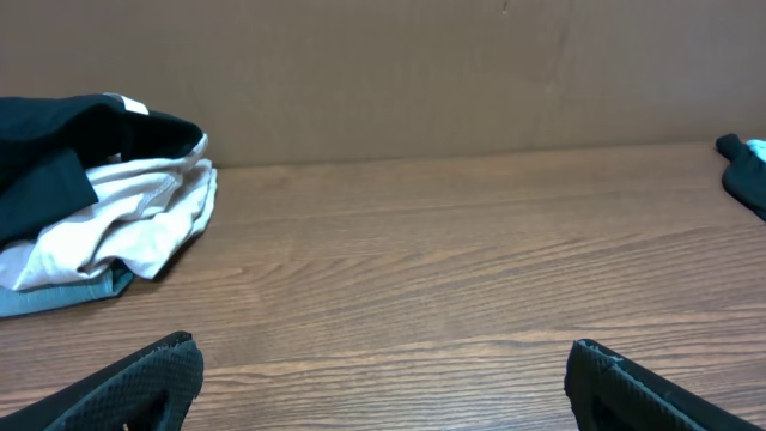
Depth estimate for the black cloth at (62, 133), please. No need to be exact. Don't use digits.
thirty-three centimetres
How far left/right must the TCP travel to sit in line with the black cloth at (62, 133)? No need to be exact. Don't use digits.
left: twenty-seven centimetres
